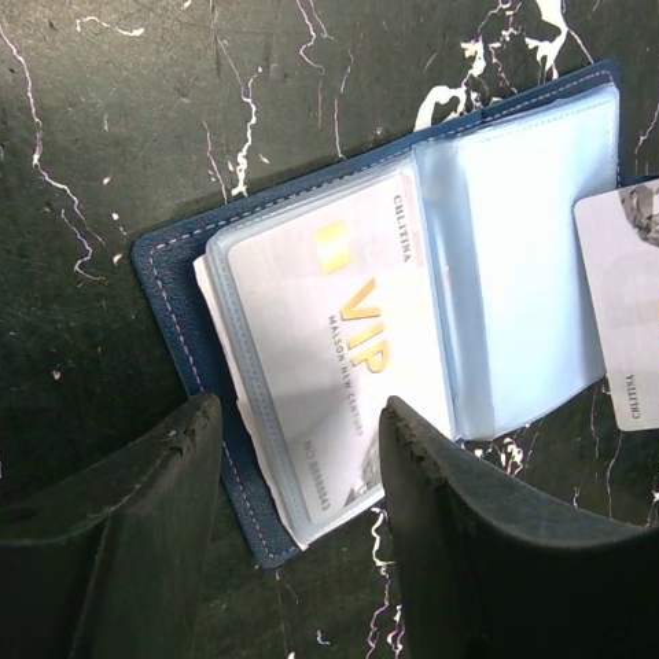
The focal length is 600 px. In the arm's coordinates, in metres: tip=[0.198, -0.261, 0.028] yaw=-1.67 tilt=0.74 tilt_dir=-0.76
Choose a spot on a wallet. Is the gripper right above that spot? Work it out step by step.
Wallet: at (497, 170)
Where the gripper would land: (290, 400)
Offset right in the image ≈ 0.060 m
Offset up in the image ≈ 0.056 m
Image right, in the arm's axes = (cos(yaw), sin(yaw)) = (cos(-1.67), sin(-1.67)) = (-0.099, -0.995)
Image up, in the arm's axes = (-sin(yaw), cos(yaw)) = (0.995, -0.099)
Move = offset right · image right + offset up · image up = 0.060 · (-0.099, -0.995) + 0.056 · (0.995, -0.099) = (0.050, -0.065) m
New position = tip + move = (0.198, -0.261) + (0.050, -0.065) = (0.248, -0.326) m
Distance to move = √(0.050² + (-0.065)²) = 0.082 m
Lined up (within 0.02 m)? 0.082 ≥ 0.02, so no
